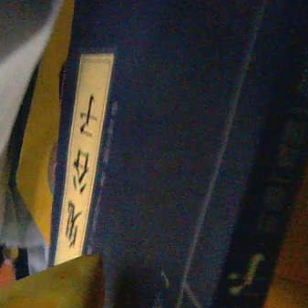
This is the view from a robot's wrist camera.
Aiming the tool tip at the narrow cream label at 83,155 without moving forward requires 1.9 centimetres left and 1.9 centimetres up.
The fingertips would draw level with the narrow cream label at 83,155 after a forward move of 2.9 centimetres.
